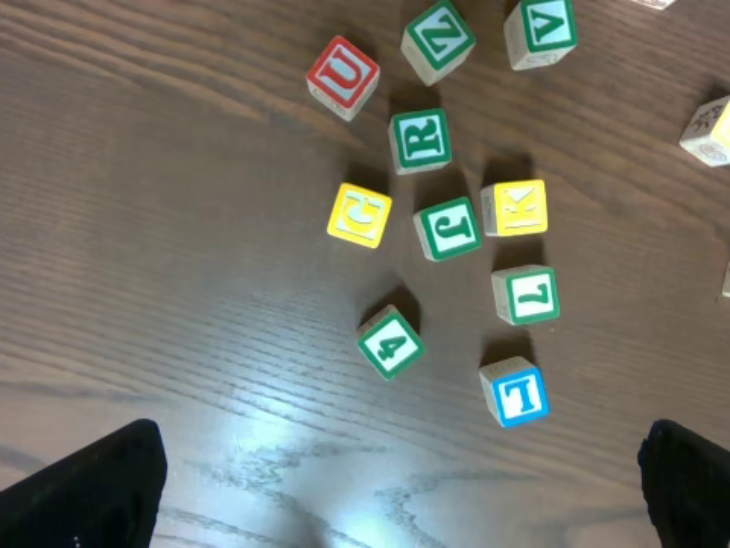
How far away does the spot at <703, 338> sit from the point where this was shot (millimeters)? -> 319 mm
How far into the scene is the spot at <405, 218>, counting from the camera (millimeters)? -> 308 mm
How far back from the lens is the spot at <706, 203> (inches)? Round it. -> 12 in
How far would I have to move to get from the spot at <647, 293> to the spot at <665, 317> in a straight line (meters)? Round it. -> 0.02 m
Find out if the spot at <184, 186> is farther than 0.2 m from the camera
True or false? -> True
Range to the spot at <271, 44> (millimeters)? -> 298 mm
